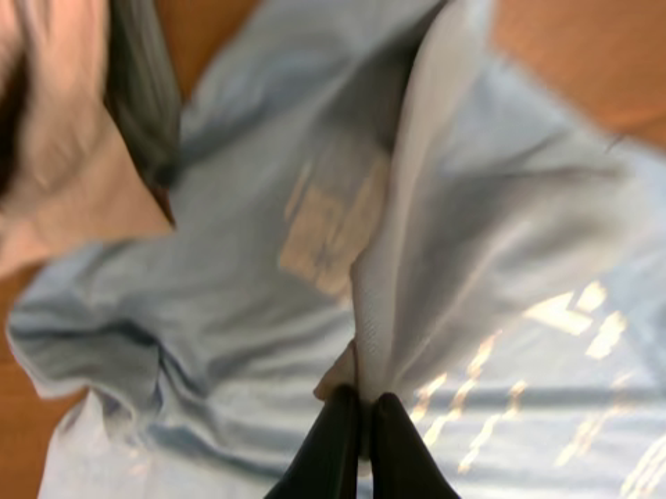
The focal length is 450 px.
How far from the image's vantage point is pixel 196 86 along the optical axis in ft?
0.777

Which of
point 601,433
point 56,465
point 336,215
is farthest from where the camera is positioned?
point 56,465

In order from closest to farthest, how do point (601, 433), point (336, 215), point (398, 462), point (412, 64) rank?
1. point (398, 462)
2. point (412, 64)
3. point (336, 215)
4. point (601, 433)

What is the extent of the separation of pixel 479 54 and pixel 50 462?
0.368 m

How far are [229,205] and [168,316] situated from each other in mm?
80

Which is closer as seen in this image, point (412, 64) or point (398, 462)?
point (398, 462)

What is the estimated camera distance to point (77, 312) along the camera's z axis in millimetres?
279

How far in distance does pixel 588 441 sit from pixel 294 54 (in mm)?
305

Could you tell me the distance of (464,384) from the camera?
281mm

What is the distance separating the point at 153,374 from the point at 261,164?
0.462 feet

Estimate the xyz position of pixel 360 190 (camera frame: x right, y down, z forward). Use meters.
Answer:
(0.015, -0.032, 0.248)

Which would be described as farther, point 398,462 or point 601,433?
point 601,433

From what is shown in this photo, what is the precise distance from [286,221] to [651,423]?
10.83 inches

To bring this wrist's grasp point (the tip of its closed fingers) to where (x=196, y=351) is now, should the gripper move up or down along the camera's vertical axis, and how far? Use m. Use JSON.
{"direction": "down", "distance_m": 0.028}

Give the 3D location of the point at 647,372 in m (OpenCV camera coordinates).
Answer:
(0.202, 0.079, 0.272)

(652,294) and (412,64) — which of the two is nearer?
(412,64)

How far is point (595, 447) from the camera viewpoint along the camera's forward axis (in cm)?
29.0

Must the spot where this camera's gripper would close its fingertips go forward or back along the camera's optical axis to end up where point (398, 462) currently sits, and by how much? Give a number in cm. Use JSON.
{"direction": "back", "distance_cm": 3.2}

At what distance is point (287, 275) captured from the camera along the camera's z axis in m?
0.265

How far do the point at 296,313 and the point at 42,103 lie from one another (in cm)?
16.2

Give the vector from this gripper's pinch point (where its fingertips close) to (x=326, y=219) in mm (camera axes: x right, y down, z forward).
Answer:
(-10, -51, 159)

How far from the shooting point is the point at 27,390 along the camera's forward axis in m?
0.299

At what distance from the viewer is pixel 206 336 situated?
280 mm

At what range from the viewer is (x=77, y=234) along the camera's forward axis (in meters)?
0.208

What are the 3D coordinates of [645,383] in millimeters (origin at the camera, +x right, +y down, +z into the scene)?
(203, 87, 274)

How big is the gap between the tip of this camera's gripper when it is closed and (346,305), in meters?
0.173

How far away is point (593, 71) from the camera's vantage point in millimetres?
222
